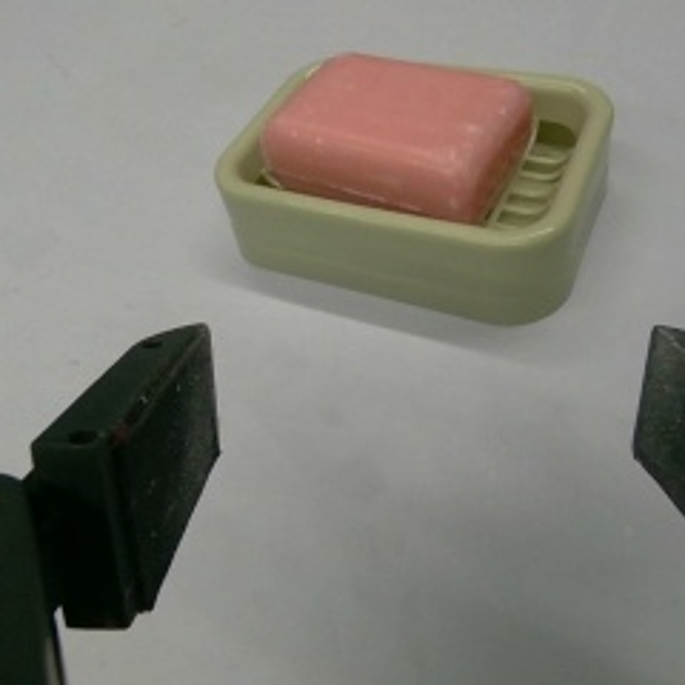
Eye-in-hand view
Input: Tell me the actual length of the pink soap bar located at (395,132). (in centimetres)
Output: Around 8.0 cm
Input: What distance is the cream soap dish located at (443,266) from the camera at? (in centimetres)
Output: Around 18.3 cm
